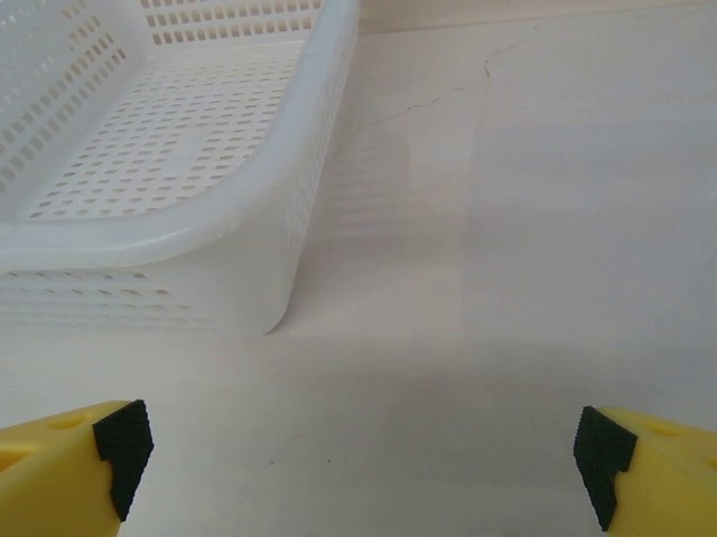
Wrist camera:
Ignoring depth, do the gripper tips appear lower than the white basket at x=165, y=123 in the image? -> yes
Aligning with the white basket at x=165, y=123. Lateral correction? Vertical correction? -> 14.0 cm left / 2.5 cm up
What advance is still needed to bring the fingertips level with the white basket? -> 25.4 cm
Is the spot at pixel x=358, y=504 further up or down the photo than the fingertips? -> down
